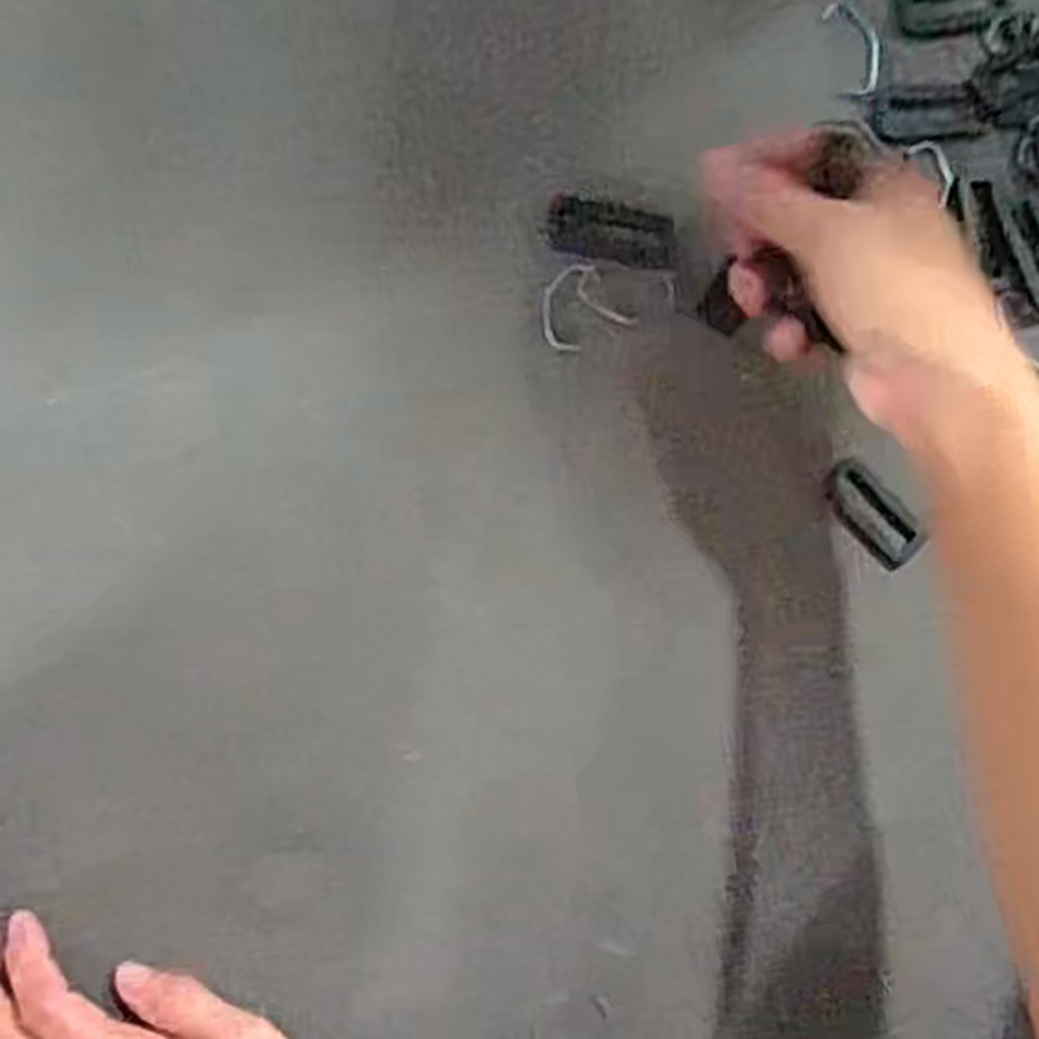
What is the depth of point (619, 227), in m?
0.443
